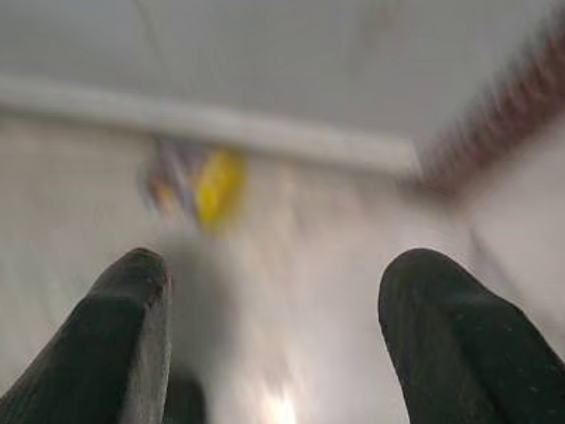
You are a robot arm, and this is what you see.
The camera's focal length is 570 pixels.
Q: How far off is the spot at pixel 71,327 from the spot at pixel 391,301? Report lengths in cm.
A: Somewhere around 5.4 cm.
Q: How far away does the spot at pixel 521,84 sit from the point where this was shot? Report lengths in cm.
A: Somewhere near 38.0 cm.
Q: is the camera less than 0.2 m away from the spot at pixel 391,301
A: Yes.
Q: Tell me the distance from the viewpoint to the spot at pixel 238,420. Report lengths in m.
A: 0.589 m, roughly.
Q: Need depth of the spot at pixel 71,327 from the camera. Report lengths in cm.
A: Estimated at 6.8 cm.
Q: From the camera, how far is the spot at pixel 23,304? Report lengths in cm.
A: Looks like 60.1 cm.
